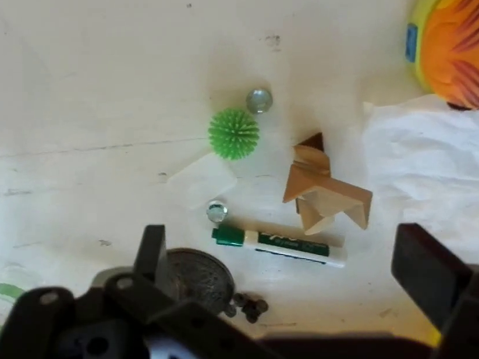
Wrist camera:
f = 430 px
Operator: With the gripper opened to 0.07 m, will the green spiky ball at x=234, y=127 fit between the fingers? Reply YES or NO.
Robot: YES
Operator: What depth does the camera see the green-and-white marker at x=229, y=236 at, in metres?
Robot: 0.374 m
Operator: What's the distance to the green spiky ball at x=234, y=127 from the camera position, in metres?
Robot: 0.307 m
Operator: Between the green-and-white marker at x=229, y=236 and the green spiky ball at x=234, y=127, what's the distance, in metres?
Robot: 0.110 m
